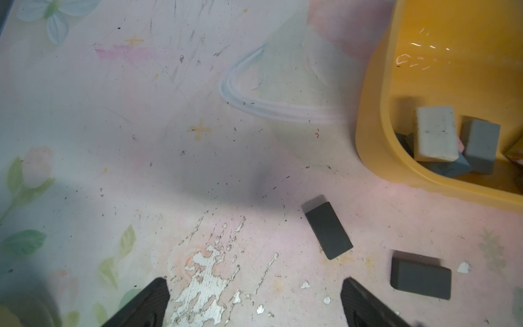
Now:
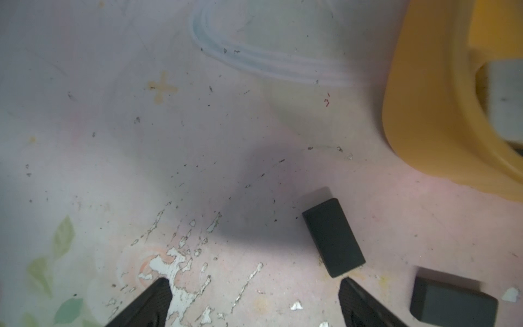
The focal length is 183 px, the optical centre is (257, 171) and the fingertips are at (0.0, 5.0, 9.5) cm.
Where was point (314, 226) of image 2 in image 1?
[314, 223]
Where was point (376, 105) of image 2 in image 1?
[351, 135]
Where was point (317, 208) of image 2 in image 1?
[315, 210]
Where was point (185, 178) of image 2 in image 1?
[218, 193]
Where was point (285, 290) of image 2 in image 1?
[295, 273]
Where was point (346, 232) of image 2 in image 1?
[337, 226]
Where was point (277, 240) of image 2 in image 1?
[288, 235]
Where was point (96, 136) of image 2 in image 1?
[152, 165]
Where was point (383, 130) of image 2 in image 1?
[357, 152]
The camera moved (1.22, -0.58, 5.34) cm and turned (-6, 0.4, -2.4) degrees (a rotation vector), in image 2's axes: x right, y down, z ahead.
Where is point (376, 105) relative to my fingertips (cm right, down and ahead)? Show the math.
Same point in image 1: (351, 135)
Lens distortion: small
Corrected for the turn = (351, 135) rotated by (6, -0.4, 2.4) degrees = (354, 119)
Disparity in x = 354 - 376 = -22 px
Pixels from centre = 354 - 257 = 97 px
Depth = (focal length * move right - pixels from centre * move ahead) / disparity = (183 * 1.22 - 97 * 5.34) / (-22) = (223.26 - 517.98) / (-22) = -294.72 / (-22) = 13.4 cm
Right of the camera ~ 8.7 cm
Down from the camera ~ -4.5 cm
Offset = (right, down, depth) - fingertips = (8.7, -4.5, 13.4) - (0.0, 5.0, 9.5) = (8.7, -9.5, 3.9) cm
If I closed now, would that point be between the fingertips? no
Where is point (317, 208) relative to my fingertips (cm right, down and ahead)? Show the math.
Same point in image 1: (315, 210)
Lens distortion: small, but non-square pixels can throw off triangulation
Depth by eye ~ 12.6 cm
Right of the camera ~ 4.2 cm
Down from the camera ~ 2.4 cm
Offset = (right, down, depth) - fingertips = (4.2, 2.4, 12.6) - (0.0, 5.0, 9.5) = (4.2, -2.6, 3.1) cm
If I closed now, would that point be between the fingertips? no
